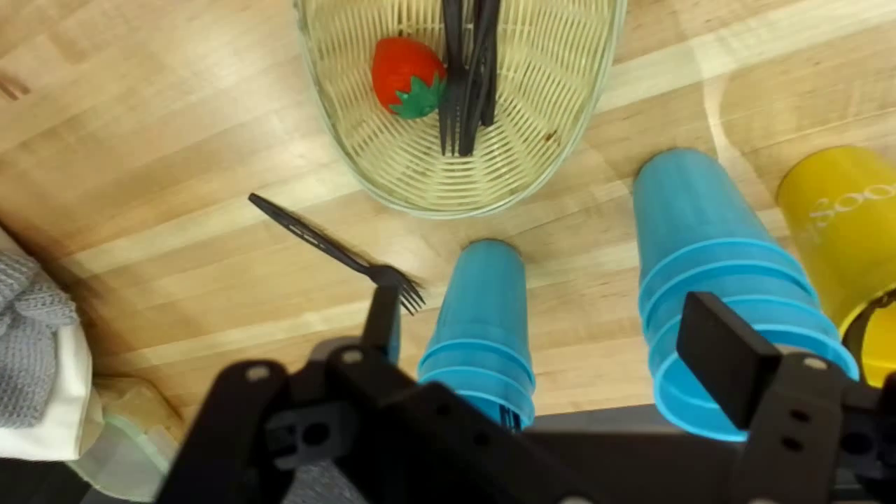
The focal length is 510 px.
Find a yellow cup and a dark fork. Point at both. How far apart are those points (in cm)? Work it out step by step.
Yellow cup: pixel (839, 223), depth ~ 27.3 cm
Dark fork: pixel (321, 241), depth ~ 42.3 cm
Offset across the image ~ 31.2 cm
Depth offset = 42.3 - 27.3 = 15.0 cm
Distance = sqrt(offset across the image**2 + depth offset**2) = sqrt(31.2**2 + 15.0**2) = 34.6 cm
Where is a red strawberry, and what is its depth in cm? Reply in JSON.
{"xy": [402, 69], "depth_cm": 28.0}
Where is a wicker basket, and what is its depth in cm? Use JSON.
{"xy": [539, 127], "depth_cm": 30.6}
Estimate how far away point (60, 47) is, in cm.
35.6
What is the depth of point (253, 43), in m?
0.334
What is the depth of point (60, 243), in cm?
48.7
